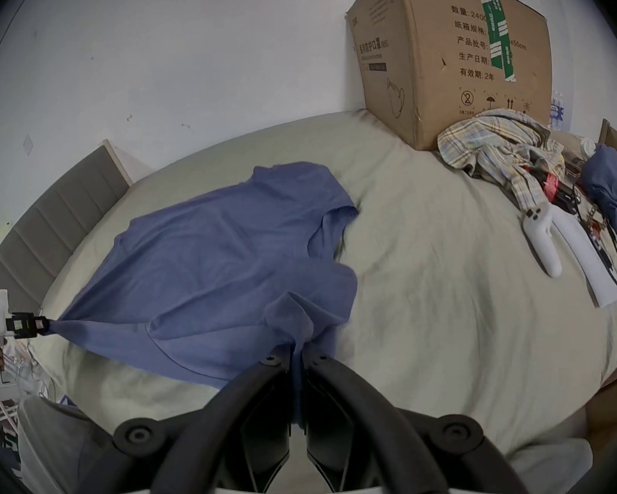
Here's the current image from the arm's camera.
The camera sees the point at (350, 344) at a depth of 20.4 centimeters.
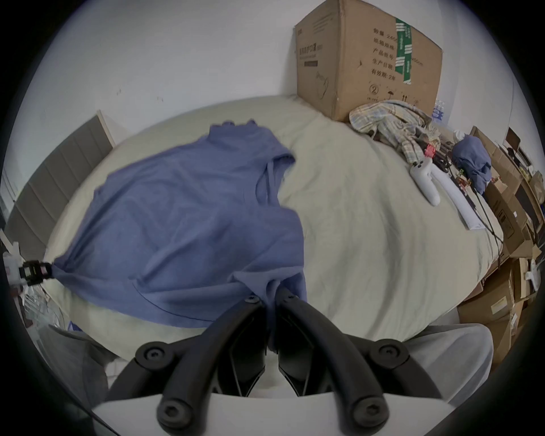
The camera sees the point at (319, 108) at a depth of 56.5 centimeters.
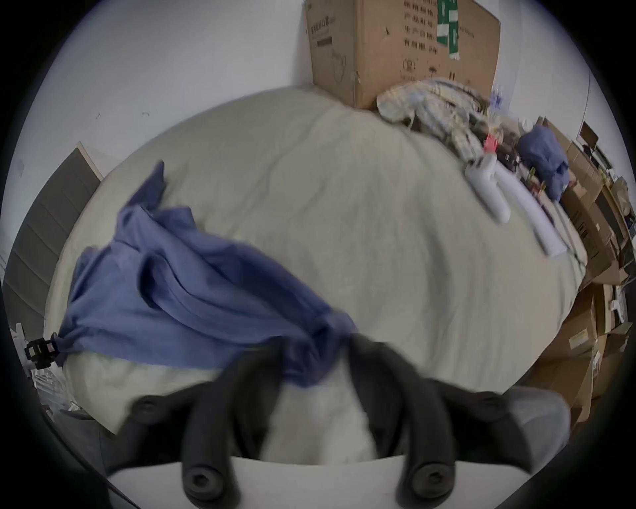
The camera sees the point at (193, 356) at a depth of 15.3 centimeters.
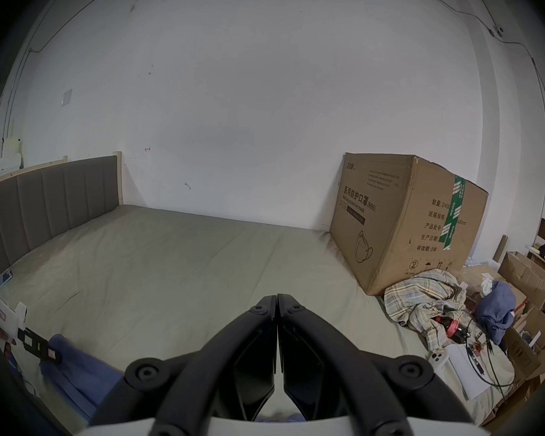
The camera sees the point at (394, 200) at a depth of 50.9 centimeters.
